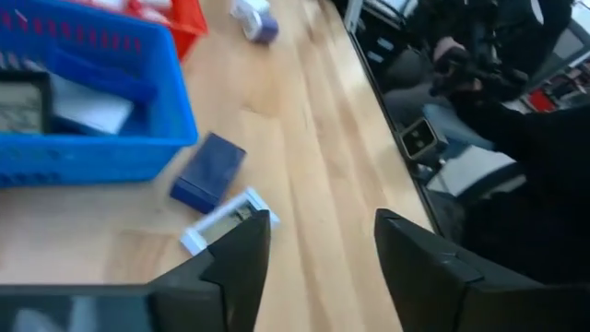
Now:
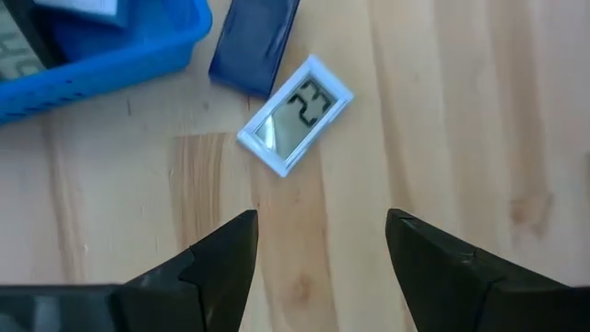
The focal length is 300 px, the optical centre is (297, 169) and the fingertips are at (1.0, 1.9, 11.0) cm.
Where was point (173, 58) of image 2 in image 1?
[151, 162]
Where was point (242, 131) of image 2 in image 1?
[191, 229]
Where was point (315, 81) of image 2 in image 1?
[251, 205]
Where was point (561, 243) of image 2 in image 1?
out of view
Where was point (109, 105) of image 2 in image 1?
[77, 197]
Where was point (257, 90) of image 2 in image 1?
[207, 204]
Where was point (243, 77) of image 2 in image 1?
[200, 190]
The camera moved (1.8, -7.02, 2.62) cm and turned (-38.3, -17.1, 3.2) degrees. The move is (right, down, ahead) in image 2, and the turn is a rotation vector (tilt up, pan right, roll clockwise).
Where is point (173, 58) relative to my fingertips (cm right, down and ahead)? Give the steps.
Match in image 1: (151, 162)
Lens distortion: small
Without the rotation = (151, 162) rotated by (38.3, 17.1, -3.2) degrees = (223, -58)
Shift in y = -58 - 58 = -116 px
Pixels from centre = -58 - 169 = -227 px
Depth = (focal length * move down - pixels from centre * move ahead) / shift = (300 * (-7.02) - (-227) * 2.62) / (-116) = (-2106 - (-594.74)) / (-116) = -1511.26 / (-116) = 13.0 cm
Right of the camera = (x - centre x) * depth / focal length = (173 - 297) * 13.0 / 300 = -5.4 cm
Down from the camera = (y - centre y) * depth / focal length = (58 - 169) * 13.0 / 300 = -4.8 cm
From the fingertips = (right, down, depth) - fingertips = (-5.4, -4.8, 13.0) - (1.0, 1.9, 11.0) = (-6.4, -6.7, 2.0) cm
Would the fingertips close on that exact spot? no
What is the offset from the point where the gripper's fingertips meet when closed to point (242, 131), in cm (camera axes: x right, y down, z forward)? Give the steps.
Match in image 1: (191, 229)
Lens distortion: small
Without the rotation = (191, 229) rotated by (38.3, 17.1, -3.2) degrees = (280, 21)
Shift in y = 21 - 131 = -110 px
Pixels from centre = 21 - 169 = -148 px
Depth = (focal length * move down - pixels from centre * move ahead) / shift = (300 * (-7.02) - (-148) * 2.62) / (-110) = (-2106 - (-387.76)) / (-110) = -1718.24 / (-110) = 15.6 cm
Right of the camera = (x - centre x) * depth / focal length = (242 - 297) * 15.6 / 300 = -2.9 cm
Down from the camera = (y - centre y) * depth / focal length = (131 - 169) * 15.6 / 300 = -2.0 cm
From the fingertips = (right, down, depth) - fingertips = (-2.9, -2.0, 15.6) - (1.0, 1.9, 11.0) = (-3.9, -3.9, 4.6) cm
Would the fingertips close on that exact spot? no
